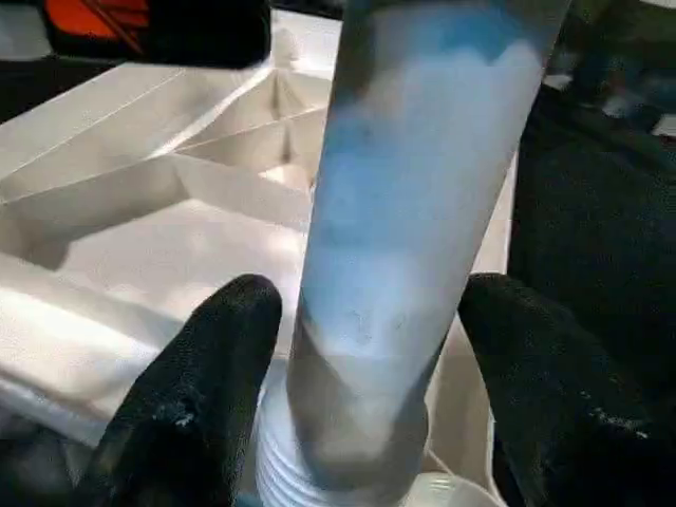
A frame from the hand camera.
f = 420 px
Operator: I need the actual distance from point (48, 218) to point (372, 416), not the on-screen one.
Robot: 24.9 cm
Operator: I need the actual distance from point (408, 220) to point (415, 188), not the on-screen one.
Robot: 0.6 cm
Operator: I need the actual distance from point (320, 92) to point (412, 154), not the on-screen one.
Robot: 35.3 cm
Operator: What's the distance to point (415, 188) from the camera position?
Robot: 7.1 cm
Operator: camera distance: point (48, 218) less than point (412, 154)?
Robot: No
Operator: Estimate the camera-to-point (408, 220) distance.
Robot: 7.3 cm
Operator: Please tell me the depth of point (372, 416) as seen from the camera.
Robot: 9.5 cm
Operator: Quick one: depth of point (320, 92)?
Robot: 39.2 cm
